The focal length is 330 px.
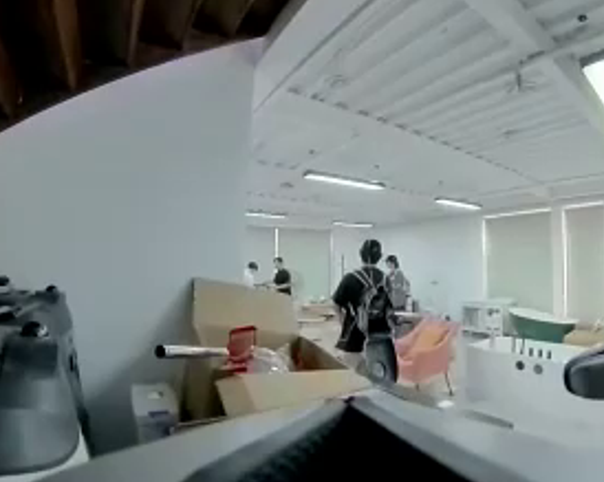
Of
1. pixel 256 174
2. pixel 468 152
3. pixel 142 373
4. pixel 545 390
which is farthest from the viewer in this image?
pixel 256 174

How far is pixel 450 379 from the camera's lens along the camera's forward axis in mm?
3821

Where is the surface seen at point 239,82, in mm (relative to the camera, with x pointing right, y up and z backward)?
(-368, 895, -1773)

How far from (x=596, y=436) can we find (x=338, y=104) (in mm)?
3780

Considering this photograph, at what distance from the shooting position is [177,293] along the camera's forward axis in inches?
62.73

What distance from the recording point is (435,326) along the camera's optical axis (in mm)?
3893

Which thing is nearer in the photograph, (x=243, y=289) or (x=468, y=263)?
(x=243, y=289)

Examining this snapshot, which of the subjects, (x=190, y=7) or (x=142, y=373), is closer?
(x=190, y=7)

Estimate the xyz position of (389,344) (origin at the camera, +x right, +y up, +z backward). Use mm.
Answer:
(667, -813, -2450)

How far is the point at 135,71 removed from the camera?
1405 millimetres

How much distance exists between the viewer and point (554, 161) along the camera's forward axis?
11.896 ft

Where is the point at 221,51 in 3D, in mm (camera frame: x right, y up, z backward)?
(-464, 1047, -1690)

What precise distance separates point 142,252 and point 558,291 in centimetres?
630.2

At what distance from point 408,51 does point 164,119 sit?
160.2cm

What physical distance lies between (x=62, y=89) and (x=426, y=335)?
4107mm

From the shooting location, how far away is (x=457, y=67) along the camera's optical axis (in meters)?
2.061

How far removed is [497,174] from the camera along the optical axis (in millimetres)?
4332

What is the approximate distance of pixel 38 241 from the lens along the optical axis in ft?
4.101

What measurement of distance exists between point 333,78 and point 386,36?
24.64 inches

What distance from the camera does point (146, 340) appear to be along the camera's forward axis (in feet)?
4.906

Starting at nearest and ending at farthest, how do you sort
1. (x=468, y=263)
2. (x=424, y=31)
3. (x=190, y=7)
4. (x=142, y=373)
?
(x=190, y=7), (x=142, y=373), (x=424, y=31), (x=468, y=263)

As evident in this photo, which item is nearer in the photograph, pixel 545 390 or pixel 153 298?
pixel 153 298

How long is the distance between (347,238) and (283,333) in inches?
203.28
